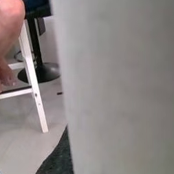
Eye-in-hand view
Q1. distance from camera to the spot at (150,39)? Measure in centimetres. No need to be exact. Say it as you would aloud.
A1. Five centimetres

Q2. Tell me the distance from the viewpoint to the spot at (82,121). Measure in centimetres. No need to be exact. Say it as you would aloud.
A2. Six centimetres

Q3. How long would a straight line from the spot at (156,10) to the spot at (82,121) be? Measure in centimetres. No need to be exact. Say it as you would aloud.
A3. Three centimetres

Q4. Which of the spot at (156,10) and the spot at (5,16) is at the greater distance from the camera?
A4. The spot at (5,16)

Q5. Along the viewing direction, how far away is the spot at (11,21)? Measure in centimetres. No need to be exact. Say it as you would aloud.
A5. One hundred four centimetres

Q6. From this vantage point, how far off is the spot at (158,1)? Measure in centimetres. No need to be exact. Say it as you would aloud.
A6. Five centimetres

